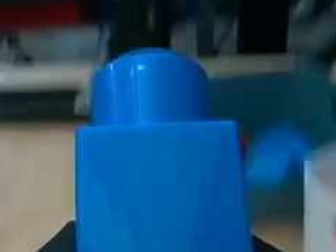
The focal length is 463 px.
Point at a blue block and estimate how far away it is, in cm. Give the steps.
Position in the image: (160, 208)
Edge pixels: (76, 194), (243, 185)
Size in pixels = √((243 − 76)² + (194 − 185)²) = 167 px
Physical size ≈ 3.1 cm
Depth = focal length × physical size / size in pixels = 463 × 3.1 / 167 = 8.6 cm
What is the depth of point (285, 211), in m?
0.369
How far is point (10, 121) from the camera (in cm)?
57.3
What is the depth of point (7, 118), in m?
0.569
